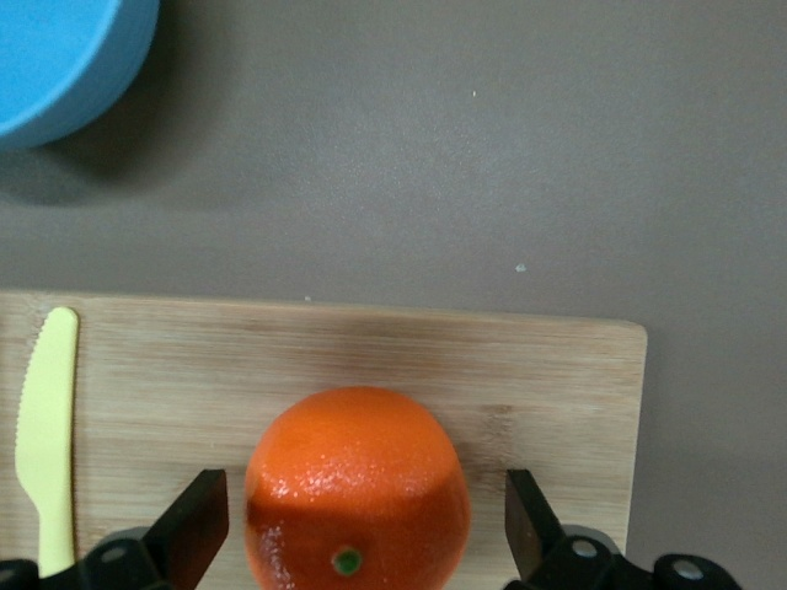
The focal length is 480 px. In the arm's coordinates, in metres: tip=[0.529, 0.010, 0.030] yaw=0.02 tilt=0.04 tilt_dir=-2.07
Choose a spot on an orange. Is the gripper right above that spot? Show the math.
Orange: at (359, 500)
Where the gripper would land: (367, 480)
Offset right in the picture ~ 0.000 m
Offset up in the picture ~ 0.007 m (measured parallel to the ground, though from here the point appears below the landing spot)
Picture right, in the arm's axes = (cos(yaw), sin(yaw)) = (cos(0.02), sin(0.02)) = (1.000, 0.020)
Picture up, in the arm's axes = (-sin(yaw), cos(yaw)) = (-0.020, 1.000)
Move = offset right * picture right + offset up * picture up = 0.000 * (1.000, 0.020) + 0.007 * (-0.020, 1.000) = (0.000, 0.007) m
Target = tip + move = (0.529, 0.010) + (0.000, 0.007) = (0.529, 0.017) m
Distance to move = sqrt(0.000**2 + 0.007**2) = 0.007 m
Lined up (within 0.02 m)? 0.007 < 0.02, so yes
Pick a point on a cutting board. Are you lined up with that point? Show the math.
Cutting board: at (185, 381)
Where the gripper would land: (367, 480)
Offset right in the picture ~ -0.073 m
Offset up in the picture ~ 0.028 m
Picture right, in the arm's axes = (cos(yaw), sin(yaw)) = (cos(0.02), sin(0.02)) = (1.000, 0.020)
Picture up, in the arm's axes = (-sin(yaw), cos(yaw)) = (-0.020, 1.000)
Move = offset right * picture right + offset up * picture up = -0.073 * (1.000, 0.020) + 0.028 * (-0.020, 1.000) = (-0.074, 0.027) m
Target = tip + move = (0.529, 0.010) + (-0.074, 0.027) = (0.455, 0.037) m
Distance to move = sqrt((-0.074)**2 + 0.027**2) = 0.079 m
Lined up (within 0.02 m)? 0.079 >= 0.02, so no
